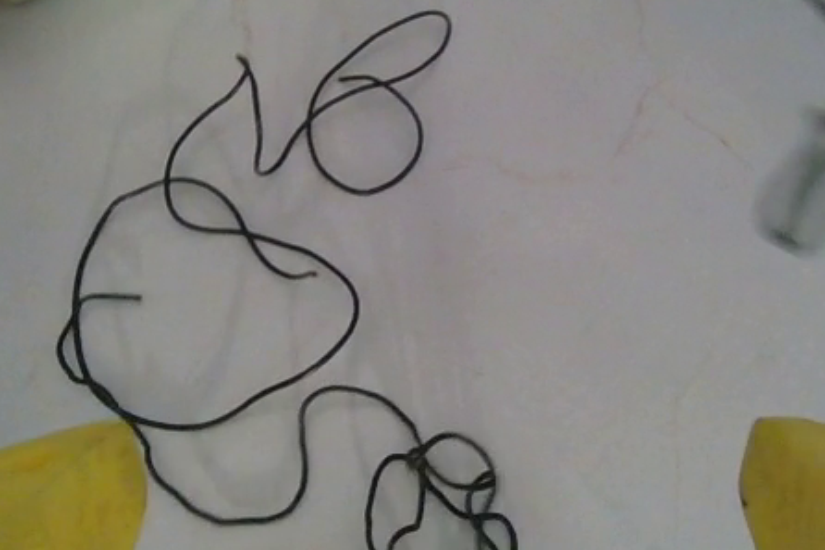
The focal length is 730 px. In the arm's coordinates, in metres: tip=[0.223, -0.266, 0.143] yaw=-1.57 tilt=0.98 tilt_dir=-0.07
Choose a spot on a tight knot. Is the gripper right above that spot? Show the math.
Tight knot: pixel (448, 539)
Going straight down, the gripper lands at: (398, 540)
Error right in the picture ≈ 0.014 m
Error up in the picture ≈ 0.000 m
Picture right, in the arm's axes = (cos(yaw), sin(yaw)) = (cos(-1.57), sin(-1.57)) = (0.001, -1.000)
Picture up, in the arm's axes = (-sin(yaw), cos(yaw)) = (1.000, 0.001)
Move = error right · picture right + error up · picture up = 0.014 · (0.001, -1.000) + 0.000 · (1.000, 0.001) = (0.000, -0.014) m
New position = tip + move = (0.223, -0.266) + (0.000, -0.014) = (0.223, -0.280) m
Distance to move = √(0.000² + (-0.014)²) = 0.014 m
Lined up (within 0.02 m)? 0.014 < 0.02, so yes
